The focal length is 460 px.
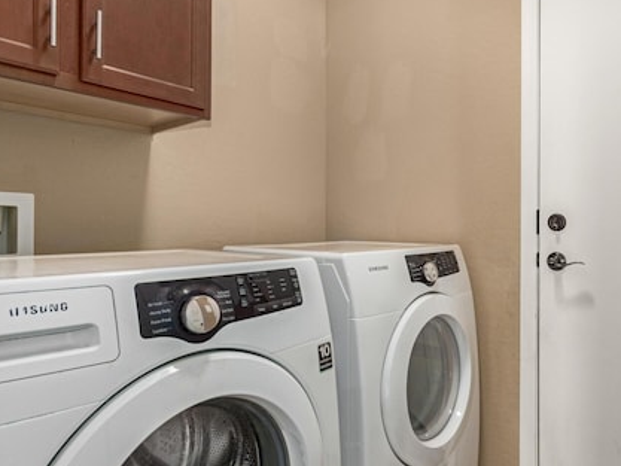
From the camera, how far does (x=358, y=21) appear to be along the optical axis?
2106 millimetres

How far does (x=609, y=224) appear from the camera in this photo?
1.38m

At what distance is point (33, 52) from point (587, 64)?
1.55 metres

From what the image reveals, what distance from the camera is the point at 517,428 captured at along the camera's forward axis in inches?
62.8

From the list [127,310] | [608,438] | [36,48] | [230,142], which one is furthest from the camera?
[230,142]

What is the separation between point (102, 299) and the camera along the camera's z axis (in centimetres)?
74

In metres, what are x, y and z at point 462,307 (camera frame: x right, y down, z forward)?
(0.53, 0.26, 1.56)

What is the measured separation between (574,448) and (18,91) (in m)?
1.96

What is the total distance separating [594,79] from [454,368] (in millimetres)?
1079

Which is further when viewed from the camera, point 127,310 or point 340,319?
point 340,319

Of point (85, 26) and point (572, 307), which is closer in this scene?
point (85, 26)

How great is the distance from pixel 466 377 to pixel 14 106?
1.61m

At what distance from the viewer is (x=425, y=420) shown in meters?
1.51

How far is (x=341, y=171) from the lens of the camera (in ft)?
7.17

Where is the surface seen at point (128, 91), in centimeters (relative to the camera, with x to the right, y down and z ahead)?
(-45, -36, 123)

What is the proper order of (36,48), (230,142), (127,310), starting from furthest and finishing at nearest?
1. (230,142)
2. (36,48)
3. (127,310)

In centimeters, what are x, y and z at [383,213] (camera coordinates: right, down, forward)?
(33, -9, 201)

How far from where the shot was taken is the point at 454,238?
1768 mm

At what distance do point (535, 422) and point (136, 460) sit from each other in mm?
1333

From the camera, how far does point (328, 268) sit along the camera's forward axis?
122 cm

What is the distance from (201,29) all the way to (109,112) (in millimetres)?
370

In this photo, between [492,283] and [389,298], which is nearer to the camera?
[389,298]

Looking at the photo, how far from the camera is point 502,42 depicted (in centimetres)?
162
